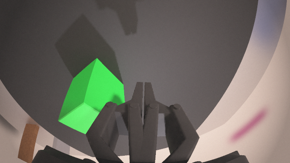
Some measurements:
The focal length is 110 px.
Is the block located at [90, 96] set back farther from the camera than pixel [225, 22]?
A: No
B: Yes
A

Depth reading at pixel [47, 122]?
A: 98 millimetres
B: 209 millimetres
B

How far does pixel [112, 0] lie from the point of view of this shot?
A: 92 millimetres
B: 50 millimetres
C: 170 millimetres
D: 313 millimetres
A

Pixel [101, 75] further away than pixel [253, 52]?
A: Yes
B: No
B

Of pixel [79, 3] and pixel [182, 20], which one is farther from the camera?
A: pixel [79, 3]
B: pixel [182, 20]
B

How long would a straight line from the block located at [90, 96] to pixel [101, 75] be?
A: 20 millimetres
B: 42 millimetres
B

